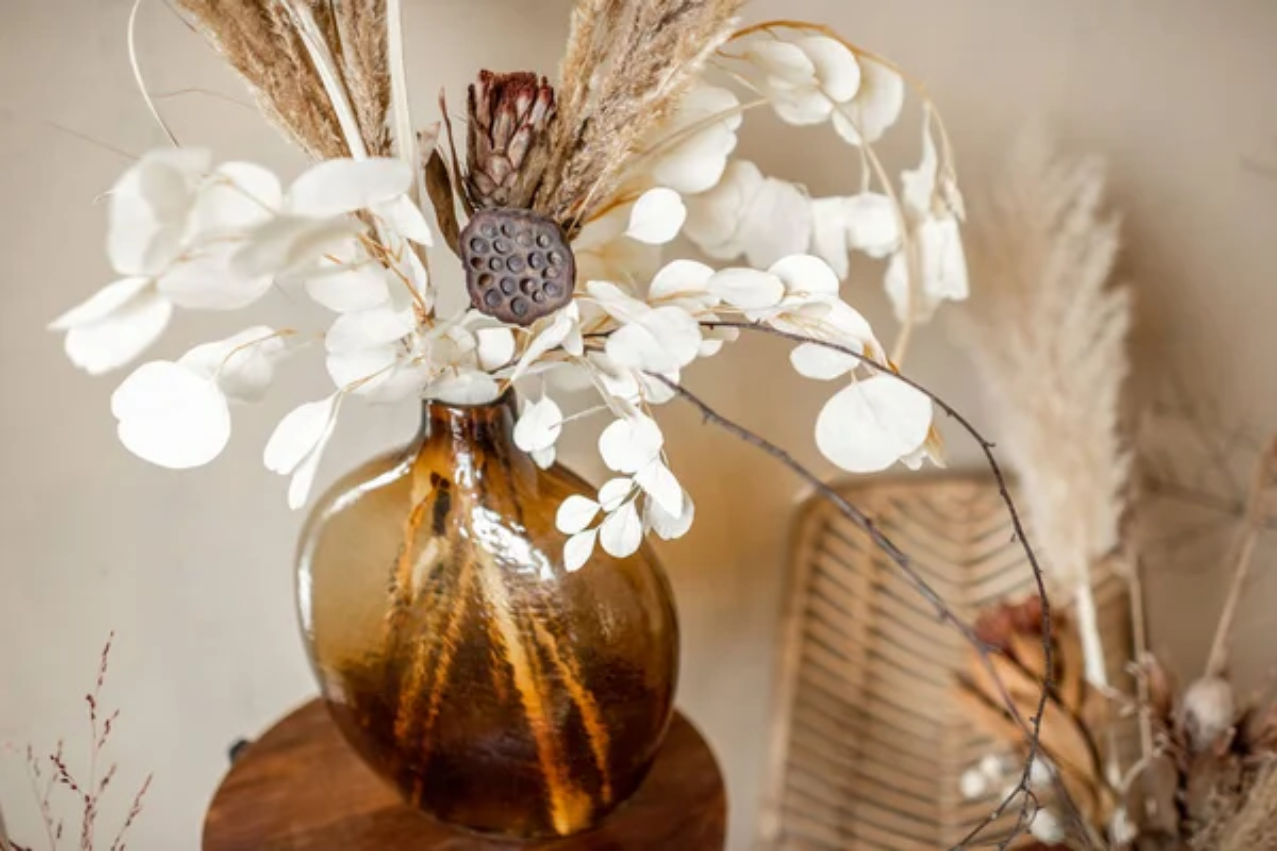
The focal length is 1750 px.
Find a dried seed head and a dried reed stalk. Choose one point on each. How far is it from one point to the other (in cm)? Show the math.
Dried seed head: at (507, 139), depth ≈ 92.2 cm
Dried reed stalk: at (1056, 360), depth ≈ 128.1 cm
Offset in the image plane ≈ 38.9 cm
Depth offset = 128.1 - 92.2 = 35.9 cm
Straight-line distance = √(offset in the image plane² + depth offset²) = √(38.9² + 35.9²) = 52.9 cm
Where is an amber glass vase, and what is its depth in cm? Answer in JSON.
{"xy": [486, 635], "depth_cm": 98.5}
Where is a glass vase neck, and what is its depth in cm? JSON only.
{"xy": [469, 426], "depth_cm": 98.2}
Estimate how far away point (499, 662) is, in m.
0.99
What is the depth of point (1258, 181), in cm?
141.5
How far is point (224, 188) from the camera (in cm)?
81.4
